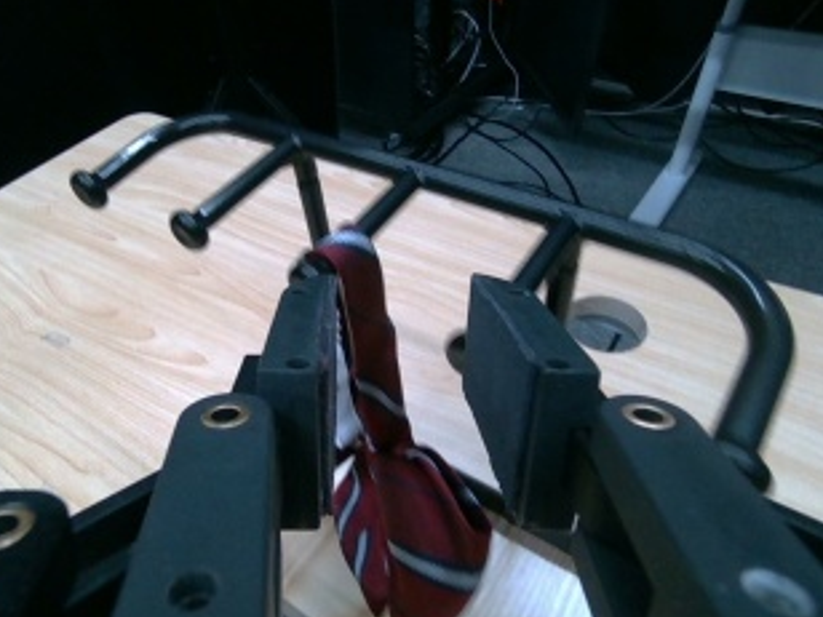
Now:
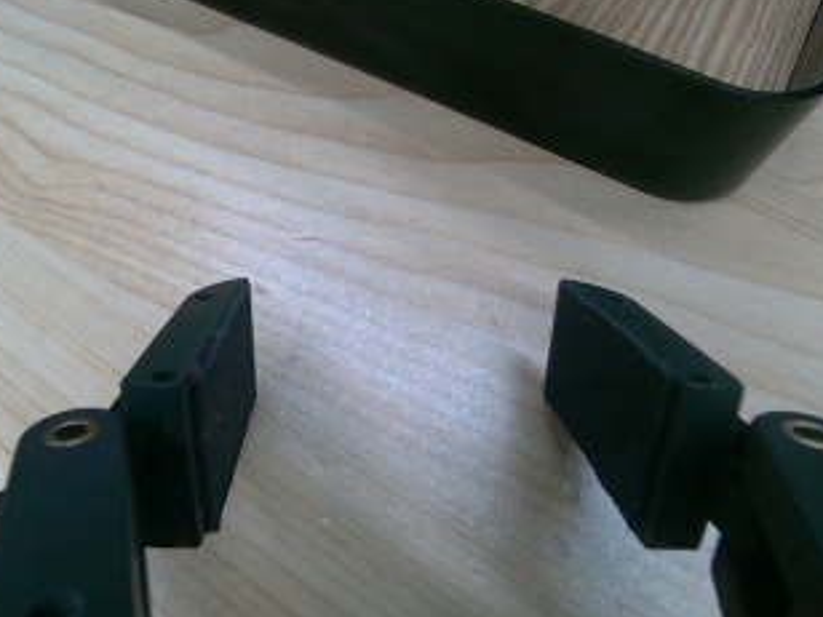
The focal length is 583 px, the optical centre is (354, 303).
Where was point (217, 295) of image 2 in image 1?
on the gripper
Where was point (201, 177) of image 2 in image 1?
out of view
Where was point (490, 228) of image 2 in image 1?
out of view
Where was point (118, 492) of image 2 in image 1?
on the gripper
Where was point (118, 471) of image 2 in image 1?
on the gripper
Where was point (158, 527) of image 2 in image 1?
on the gripper
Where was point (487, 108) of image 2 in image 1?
out of view
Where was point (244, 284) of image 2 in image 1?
on the gripper
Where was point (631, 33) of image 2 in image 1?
out of view
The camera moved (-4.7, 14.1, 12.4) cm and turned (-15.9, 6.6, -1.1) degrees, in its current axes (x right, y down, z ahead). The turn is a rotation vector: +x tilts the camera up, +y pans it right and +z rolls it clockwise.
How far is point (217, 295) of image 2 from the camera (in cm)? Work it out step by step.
Same point in image 1: it moves with the camera, so can't triangulate
Depth by eye ≈ 8.8 cm
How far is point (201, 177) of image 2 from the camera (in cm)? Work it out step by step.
Same point in image 1: out of view, so can't triangulate
Depth by eye ≈ 13.5 cm
